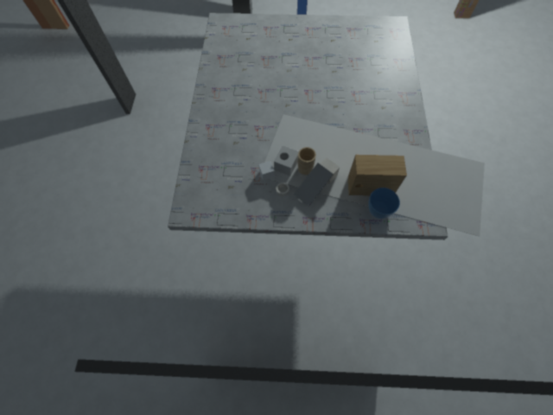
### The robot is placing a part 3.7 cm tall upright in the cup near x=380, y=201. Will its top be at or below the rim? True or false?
true

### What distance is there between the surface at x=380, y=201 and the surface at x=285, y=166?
29.8 cm

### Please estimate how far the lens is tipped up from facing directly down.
26 degrees

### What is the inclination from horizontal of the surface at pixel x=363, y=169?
2 degrees

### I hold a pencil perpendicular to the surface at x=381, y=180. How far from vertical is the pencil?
90 degrees

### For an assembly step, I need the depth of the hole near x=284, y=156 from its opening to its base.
3.6 cm

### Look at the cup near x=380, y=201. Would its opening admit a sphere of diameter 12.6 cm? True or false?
false

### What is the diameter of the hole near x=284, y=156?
2.8 cm

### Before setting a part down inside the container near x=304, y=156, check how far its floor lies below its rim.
7.5 cm

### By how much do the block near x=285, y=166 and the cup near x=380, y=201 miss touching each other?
24.0 cm

